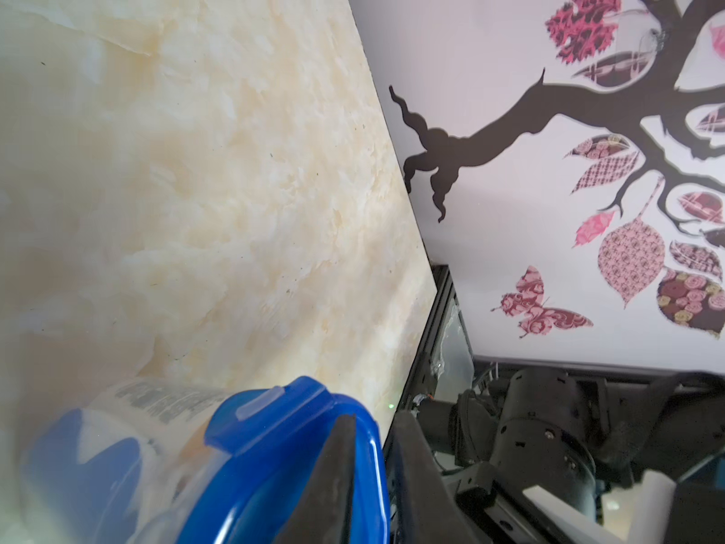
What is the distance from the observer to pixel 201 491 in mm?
76

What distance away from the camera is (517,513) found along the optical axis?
0.15 metres

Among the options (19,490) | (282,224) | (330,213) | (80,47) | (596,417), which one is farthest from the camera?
(330,213)

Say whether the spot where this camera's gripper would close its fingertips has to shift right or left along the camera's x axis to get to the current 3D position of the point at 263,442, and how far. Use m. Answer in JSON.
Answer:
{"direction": "left", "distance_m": 0.030}

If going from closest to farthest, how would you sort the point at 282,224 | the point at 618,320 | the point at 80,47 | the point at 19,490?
the point at 19,490 → the point at 80,47 → the point at 282,224 → the point at 618,320

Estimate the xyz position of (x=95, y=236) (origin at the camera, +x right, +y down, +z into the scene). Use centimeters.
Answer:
(-14.4, -1.8, 16.8)

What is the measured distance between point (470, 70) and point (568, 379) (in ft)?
1.47

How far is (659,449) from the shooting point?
0.565ft

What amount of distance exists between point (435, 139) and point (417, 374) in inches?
15.32

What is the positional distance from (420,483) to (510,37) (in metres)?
0.55

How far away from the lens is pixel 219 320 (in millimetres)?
224

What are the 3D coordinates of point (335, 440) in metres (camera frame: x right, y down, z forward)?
(-0.007, 0.041, 0.081)

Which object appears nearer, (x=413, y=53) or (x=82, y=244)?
(x=82, y=244)

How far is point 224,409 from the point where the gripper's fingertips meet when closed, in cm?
4.8

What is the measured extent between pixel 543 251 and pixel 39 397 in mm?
670

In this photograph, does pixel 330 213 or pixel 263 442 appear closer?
pixel 263 442

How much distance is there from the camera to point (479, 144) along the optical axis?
1.716 ft

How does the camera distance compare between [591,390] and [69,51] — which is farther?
[591,390]

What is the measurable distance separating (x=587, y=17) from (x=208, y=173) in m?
0.51

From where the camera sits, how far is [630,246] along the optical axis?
1.675 feet

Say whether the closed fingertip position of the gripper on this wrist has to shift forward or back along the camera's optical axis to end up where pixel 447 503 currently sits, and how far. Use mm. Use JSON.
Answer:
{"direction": "back", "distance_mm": 34}

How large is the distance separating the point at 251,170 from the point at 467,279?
553mm

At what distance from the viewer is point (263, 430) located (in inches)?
3.42

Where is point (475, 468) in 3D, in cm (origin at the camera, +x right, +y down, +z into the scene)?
(5.8, 9.3, 15.6)

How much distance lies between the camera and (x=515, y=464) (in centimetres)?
18.3

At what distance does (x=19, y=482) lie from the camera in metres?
0.14

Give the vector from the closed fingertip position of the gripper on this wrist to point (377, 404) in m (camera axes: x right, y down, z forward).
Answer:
(0.017, 0.112, 0.299)
